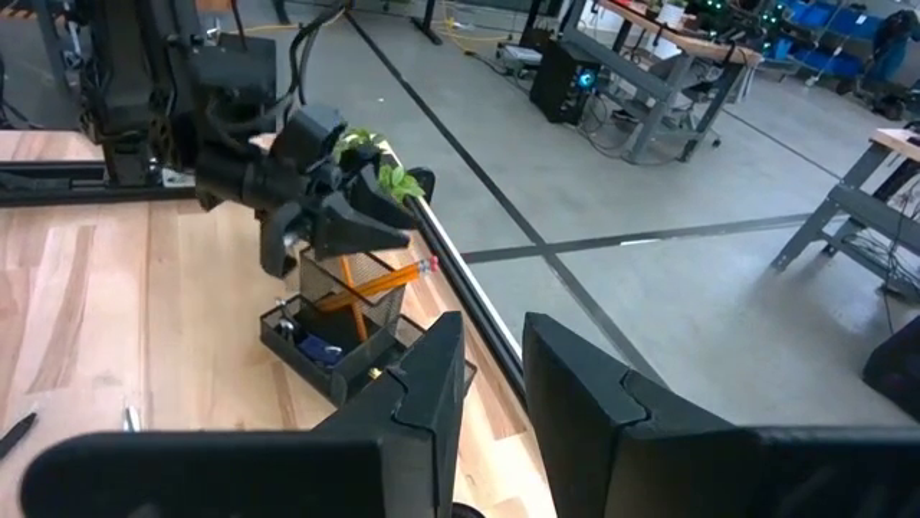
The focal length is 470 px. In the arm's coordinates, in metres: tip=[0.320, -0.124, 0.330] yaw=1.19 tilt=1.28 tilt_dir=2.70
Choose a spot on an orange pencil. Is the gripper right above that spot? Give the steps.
Orange pencil: pixel (381, 281)
Where the gripper would land: below the image
Gap right in the image ≈ -0.042 m
Gap up in the image ≈ 0.272 m
Image right, in the arm's axes = (cos(yaw), sin(yaw)) = (cos(1.19), sin(1.19)) = (0.372, 0.928)
Image up, in the arm's axes = (-sin(yaw), cos(yaw)) = (-0.928, 0.372)
Move = gap right * image right + gap up * image up = -0.042 * (0.372, 0.928) + 0.272 * (-0.928, 0.372) = (-0.268, 0.062) m
Target = tip + move = (0.320, -0.124) + (-0.268, 0.062) = (0.052, -0.062) m
Distance to move = sqrt((-0.268)^2 + 0.062^2) = 0.275 m
Lined up (within 0.02 m)? 0.275 >= 0.02, so no
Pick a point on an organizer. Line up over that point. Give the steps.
Organizer: pixel (338, 343)
Where the gripper would land: below the image
Gap right in the image ≈ -0.078 m
Gap up in the image ≈ 0.262 m
Image right, in the arm's axes = (cos(yaw), sin(yaw)) = (cos(1.19), sin(1.19)) = (0.372, 0.928)
Image up, in the arm's axes = (-sin(yaw), cos(yaw)) = (-0.928, 0.372)
Move = gap right * image right + gap up * image up = -0.078 * (0.372, 0.928) + 0.262 * (-0.928, 0.372) = (-0.272, 0.025) m
Target = tip + move = (0.320, -0.124) + (-0.272, 0.025) = (0.048, -0.099) m
Distance to move = sqrt((-0.272)^2 + 0.025^2) = 0.273 m
Lined up before moving (within 0.02 m)? 0.273 >= 0.02, so no
